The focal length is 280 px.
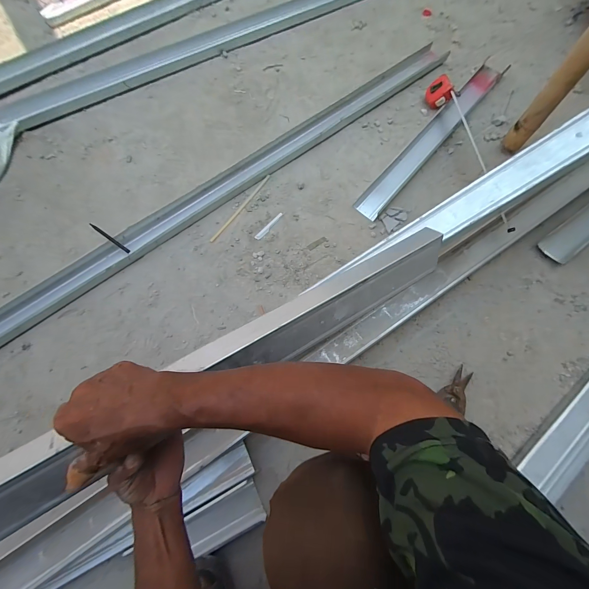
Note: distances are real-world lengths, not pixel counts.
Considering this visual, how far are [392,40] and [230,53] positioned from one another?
0.60 meters

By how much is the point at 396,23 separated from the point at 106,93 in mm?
1099

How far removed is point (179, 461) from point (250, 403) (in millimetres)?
218

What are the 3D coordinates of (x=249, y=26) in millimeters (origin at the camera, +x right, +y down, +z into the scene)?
(-167, -1001, 1061)

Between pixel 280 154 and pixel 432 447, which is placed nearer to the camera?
pixel 432 447

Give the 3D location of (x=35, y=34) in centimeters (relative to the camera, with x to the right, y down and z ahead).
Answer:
(-99.4, -99.9, 109.2)

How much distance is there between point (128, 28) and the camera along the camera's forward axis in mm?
1125

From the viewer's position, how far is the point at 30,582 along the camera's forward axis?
501 mm

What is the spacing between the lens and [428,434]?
19.2cm

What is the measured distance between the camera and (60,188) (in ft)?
2.67

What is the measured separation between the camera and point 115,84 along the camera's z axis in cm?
97.4

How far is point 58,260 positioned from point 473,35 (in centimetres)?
159.0

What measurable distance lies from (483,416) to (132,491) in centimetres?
66.2

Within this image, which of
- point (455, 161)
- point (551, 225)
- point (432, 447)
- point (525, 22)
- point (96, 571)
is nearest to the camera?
point (432, 447)

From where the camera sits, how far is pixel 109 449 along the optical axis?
25.8cm

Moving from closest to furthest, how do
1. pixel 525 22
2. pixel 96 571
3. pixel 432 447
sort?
pixel 432 447, pixel 96 571, pixel 525 22

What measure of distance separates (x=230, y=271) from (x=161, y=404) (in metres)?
0.52

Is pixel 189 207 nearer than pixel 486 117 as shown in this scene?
Yes

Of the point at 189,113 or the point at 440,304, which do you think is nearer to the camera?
the point at 440,304

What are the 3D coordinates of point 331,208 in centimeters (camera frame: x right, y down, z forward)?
(10.4, -24.3, 80.4)

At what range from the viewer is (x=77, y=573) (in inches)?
20.38

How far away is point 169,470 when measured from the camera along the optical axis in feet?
1.18

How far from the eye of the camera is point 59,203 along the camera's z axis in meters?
0.79
